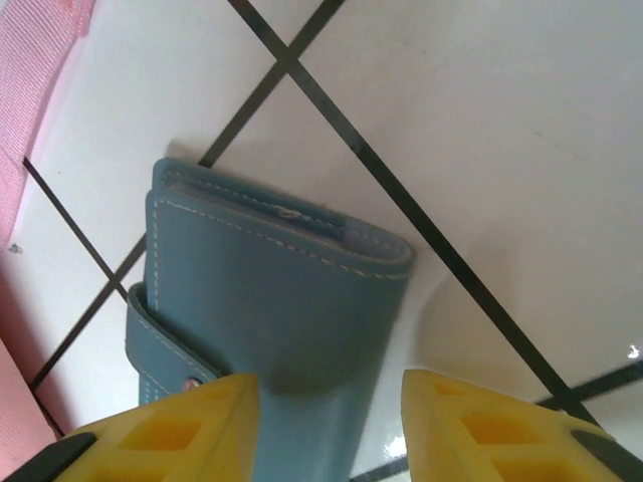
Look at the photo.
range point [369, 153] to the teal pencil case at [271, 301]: 42 millimetres
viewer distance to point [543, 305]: 84 millimetres
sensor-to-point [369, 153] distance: 91 millimetres
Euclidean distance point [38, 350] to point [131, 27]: 148 millimetres
